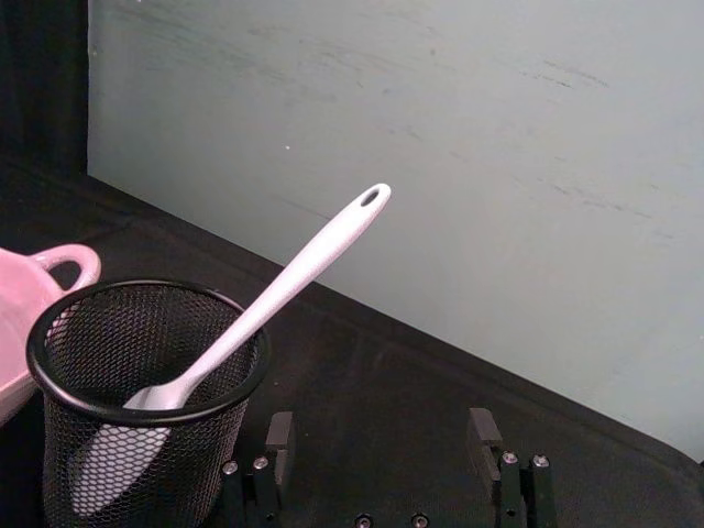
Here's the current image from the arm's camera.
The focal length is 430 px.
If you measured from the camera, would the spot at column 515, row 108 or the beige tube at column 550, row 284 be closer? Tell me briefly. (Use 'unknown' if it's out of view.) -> unknown
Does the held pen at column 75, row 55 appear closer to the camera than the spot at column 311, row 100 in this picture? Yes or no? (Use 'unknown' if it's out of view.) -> unknown
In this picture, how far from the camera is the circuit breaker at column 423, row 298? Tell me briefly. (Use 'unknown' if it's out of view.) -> unknown
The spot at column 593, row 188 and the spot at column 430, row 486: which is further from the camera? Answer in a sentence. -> Given the spot at column 593, row 188 and the spot at column 430, row 486, the farther one from the lens is the spot at column 593, row 188.
